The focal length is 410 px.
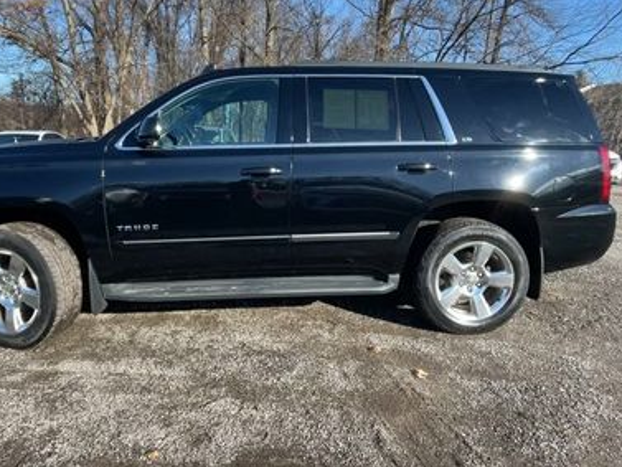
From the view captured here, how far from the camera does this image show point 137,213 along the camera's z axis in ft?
9.65

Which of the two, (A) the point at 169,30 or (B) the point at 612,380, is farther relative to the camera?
(A) the point at 169,30

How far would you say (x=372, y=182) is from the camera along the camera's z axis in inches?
122

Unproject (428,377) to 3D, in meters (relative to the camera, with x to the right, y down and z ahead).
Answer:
(0.76, 0.93, 2.82)

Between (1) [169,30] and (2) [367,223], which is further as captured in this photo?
(1) [169,30]

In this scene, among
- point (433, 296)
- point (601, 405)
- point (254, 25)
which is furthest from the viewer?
point (254, 25)

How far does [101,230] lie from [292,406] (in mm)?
1812

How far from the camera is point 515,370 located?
2.93m

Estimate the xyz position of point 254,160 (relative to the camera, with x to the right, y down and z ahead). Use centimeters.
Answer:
(-42, -54, 299)

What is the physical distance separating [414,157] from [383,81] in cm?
66

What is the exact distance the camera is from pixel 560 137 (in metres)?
3.35

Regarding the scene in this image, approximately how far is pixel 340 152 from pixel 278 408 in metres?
1.79

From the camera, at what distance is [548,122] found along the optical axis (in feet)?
11.0

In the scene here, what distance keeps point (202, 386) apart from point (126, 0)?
60.6 feet

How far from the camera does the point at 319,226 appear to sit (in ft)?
10.3

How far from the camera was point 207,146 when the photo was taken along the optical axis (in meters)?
3.01

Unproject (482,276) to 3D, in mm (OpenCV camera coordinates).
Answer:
(1353, 331, 3393)

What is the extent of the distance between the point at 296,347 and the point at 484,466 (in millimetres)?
1383

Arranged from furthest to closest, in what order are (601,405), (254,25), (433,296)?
(254,25), (433,296), (601,405)

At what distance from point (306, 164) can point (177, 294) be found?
136cm

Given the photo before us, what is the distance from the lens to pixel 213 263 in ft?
10.2

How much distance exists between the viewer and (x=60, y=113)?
21124 millimetres

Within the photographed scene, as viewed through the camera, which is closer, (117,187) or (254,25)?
(117,187)
